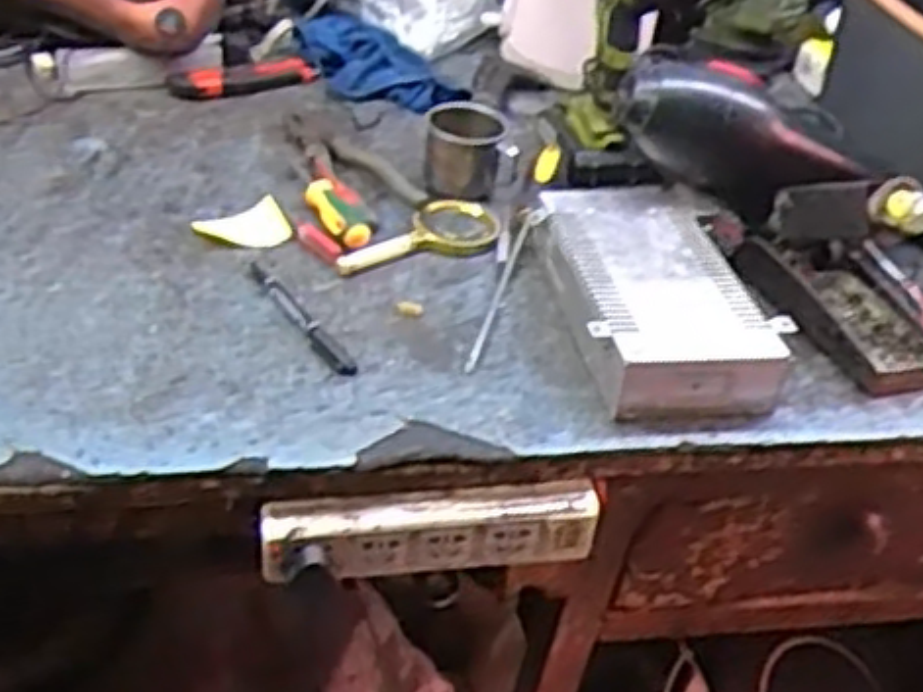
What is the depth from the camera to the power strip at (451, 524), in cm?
74.9
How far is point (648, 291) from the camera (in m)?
0.847
